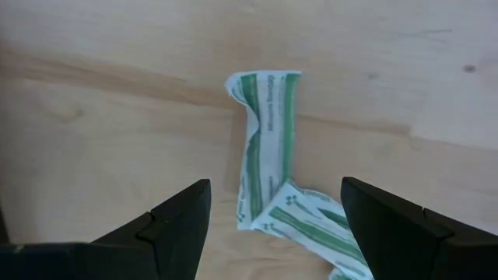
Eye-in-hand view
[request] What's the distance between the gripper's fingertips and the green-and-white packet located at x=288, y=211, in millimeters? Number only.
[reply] 31
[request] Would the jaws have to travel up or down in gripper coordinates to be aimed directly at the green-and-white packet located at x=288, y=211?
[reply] down
